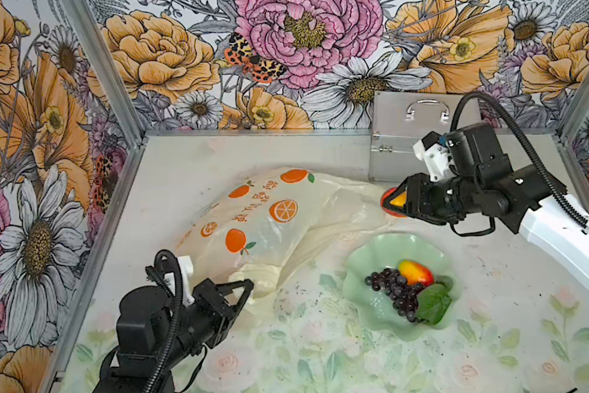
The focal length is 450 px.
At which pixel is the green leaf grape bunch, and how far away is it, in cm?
(425, 303), 84.8 cm
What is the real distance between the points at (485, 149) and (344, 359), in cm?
49.1
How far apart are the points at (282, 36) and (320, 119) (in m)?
0.275
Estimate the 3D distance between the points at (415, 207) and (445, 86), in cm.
58.7
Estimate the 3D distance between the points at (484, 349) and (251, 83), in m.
0.816
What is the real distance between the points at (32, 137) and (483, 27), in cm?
97.4
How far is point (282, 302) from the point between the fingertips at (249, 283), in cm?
20.1
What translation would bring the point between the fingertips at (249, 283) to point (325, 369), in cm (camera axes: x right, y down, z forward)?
12.4, 18.3, 9.1
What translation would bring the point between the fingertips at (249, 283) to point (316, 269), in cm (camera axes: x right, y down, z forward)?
10.3, 2.4, 22.2
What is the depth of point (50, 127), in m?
0.908
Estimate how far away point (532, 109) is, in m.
1.246
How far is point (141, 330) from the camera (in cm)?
54.0
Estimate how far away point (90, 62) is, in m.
1.061
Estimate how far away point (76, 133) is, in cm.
100.7
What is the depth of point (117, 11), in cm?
101.7
